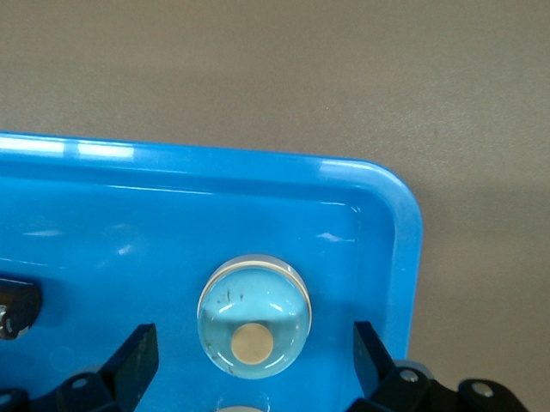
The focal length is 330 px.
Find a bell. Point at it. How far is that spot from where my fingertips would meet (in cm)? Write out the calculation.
Where the fingertips would meet: pixel (255, 328), depth: about 16.4 cm
Bell: pixel (254, 319), depth: about 16.3 cm
Forward = object depth - fingertip depth = 16.3 - 16.4 = -0.1 cm
Right of the fingertips: about 0.0 cm
Down from the fingertips: about -0.5 cm
Total distance = sqrt(forward^2 + right^2 + down^2) = sqrt((-0.1)^2 + 0.0^2 + (-0.5)^2) = 0.5 cm
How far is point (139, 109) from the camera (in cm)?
18.9
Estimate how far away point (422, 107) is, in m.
0.189
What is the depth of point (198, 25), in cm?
18.5
